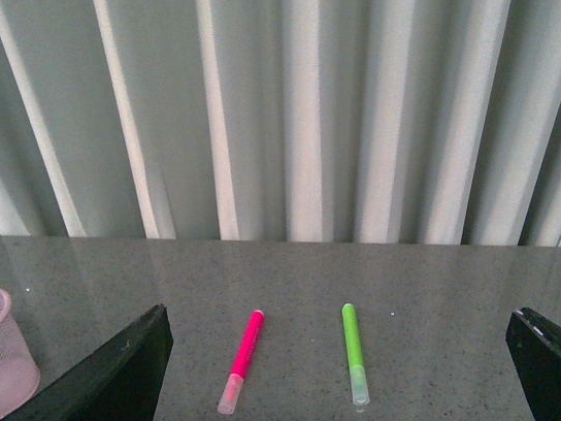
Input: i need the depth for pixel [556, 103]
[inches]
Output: 20.3 in or so.
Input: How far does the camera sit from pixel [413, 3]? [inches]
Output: It's about 19.3 in away.
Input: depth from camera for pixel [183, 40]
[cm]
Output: It's 56.7 cm away.
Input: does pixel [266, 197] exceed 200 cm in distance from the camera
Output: nope
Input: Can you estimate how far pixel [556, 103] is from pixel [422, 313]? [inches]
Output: 12.6 in
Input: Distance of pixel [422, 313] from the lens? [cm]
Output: Close to 49.7 cm.
